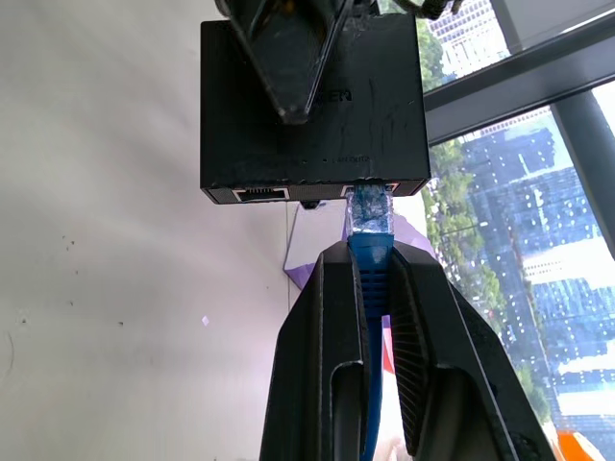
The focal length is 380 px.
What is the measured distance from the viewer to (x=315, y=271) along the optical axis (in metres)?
0.086

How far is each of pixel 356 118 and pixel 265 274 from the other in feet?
0.848

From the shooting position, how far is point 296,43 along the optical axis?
0.084m

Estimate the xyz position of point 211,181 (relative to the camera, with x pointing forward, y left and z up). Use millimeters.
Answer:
(97, 23, 12)

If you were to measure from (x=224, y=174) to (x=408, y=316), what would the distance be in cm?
5.7

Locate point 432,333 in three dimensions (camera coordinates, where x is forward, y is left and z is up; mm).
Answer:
(63, -22, -17)

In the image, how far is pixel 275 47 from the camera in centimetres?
8.3

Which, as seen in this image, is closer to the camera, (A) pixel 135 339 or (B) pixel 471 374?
(B) pixel 471 374

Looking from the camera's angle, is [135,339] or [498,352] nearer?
[498,352]

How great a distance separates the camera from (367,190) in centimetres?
9.7

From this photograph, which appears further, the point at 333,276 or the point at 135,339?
the point at 135,339

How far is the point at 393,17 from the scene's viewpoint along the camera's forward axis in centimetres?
11.2

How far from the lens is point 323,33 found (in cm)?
8.6

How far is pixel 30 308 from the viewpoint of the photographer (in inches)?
6.45

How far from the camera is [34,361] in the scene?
15.8 cm

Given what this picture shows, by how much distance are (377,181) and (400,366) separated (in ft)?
0.148

